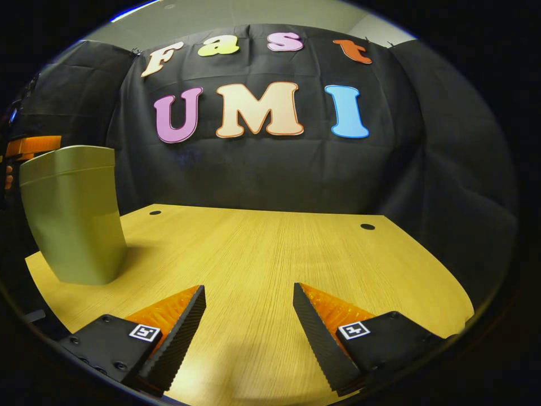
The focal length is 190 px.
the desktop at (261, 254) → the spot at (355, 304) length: 238 mm
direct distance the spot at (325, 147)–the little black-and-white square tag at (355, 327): 714 mm
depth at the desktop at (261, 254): 387 mm
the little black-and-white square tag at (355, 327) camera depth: 67 mm
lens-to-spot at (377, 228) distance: 537 mm
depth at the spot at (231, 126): 694 mm
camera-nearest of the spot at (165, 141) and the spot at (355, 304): the spot at (355, 304)
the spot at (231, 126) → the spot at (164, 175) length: 437 mm
